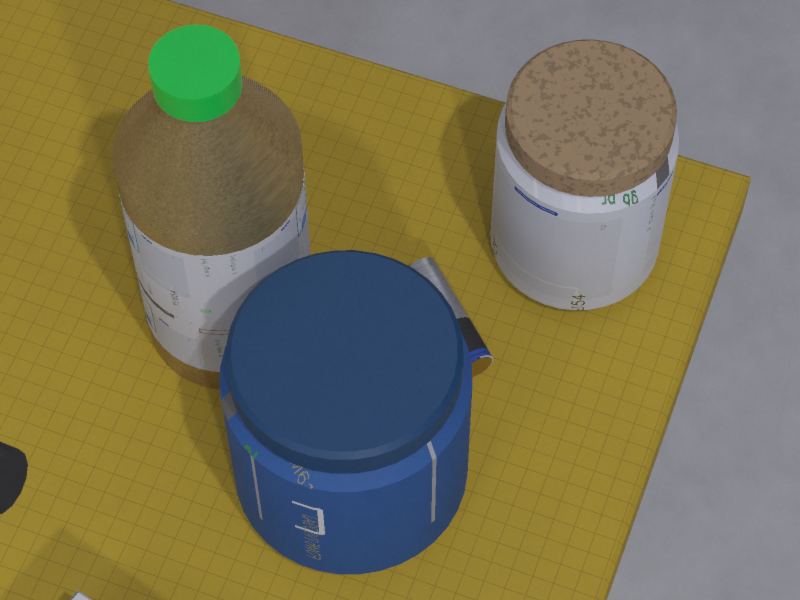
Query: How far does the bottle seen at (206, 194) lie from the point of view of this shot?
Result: 72.1 cm
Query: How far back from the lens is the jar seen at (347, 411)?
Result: 71.6 cm
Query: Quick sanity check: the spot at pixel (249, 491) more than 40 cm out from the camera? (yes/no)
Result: yes
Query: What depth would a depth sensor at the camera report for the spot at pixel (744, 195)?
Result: 87.7 cm
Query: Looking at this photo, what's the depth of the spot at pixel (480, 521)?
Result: 80.4 cm
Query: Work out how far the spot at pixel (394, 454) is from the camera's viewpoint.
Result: 71.4 cm
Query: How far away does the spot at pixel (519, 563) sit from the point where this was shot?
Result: 79.5 cm
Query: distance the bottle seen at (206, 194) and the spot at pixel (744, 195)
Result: 25.8 cm
